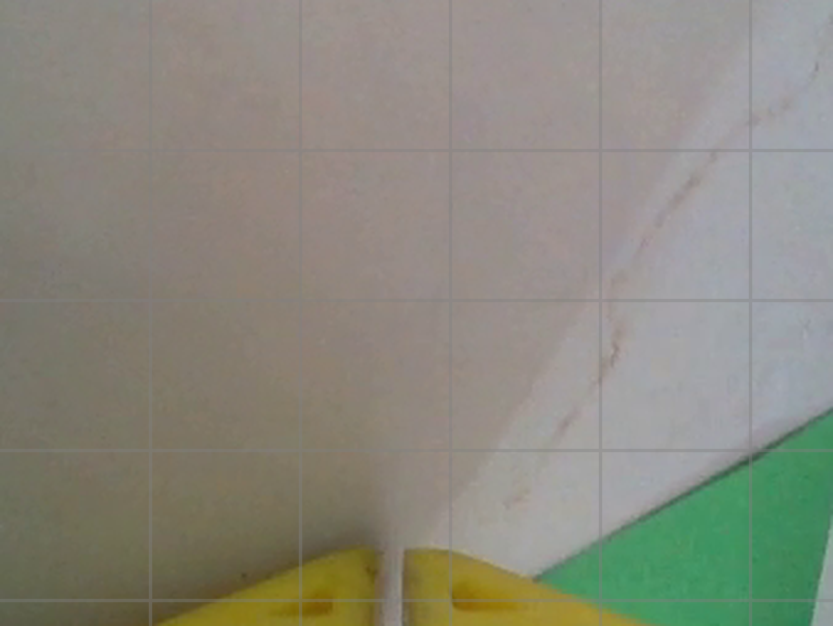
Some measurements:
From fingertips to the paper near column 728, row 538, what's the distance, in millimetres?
About 67 mm.
